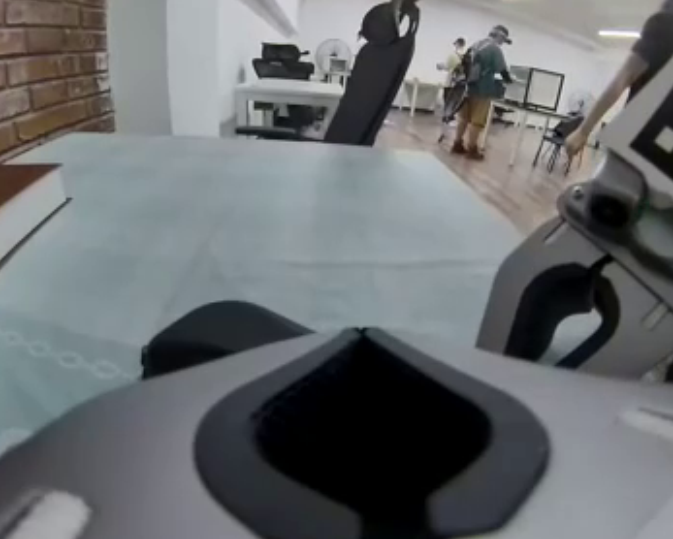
Say which is nearer to the lens: the case located at <216, 332> or the spot at pixel <256, 95>. Return JSON.
Answer:
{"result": "case located at <216, 332>"}
How far does the spot at pixel <383, 334> lie from the point of view of this shot, in centimeters? No need to be exact. Return JSON.
Answer:
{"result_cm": 11}
Which is the closer of the two, the spot at pixel <538, 324> or the spot at pixel <82, 126>? Return JSON.
Answer:
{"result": "spot at pixel <538, 324>"}
